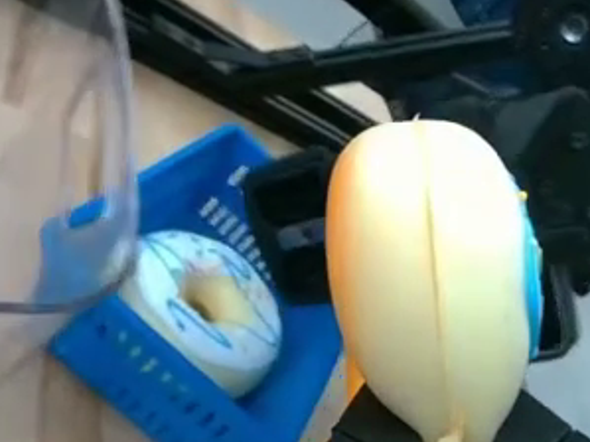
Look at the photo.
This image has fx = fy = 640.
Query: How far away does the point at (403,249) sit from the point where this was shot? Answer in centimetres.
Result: roughly 8.4 cm
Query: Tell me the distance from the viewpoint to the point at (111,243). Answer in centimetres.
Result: roughly 17.4 cm
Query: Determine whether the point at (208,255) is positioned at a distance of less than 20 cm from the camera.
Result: no
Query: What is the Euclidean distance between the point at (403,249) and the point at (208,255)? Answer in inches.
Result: roughly 8.9 in
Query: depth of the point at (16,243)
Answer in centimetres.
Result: roughly 28.5 cm
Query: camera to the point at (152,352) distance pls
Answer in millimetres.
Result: roughly 229 mm
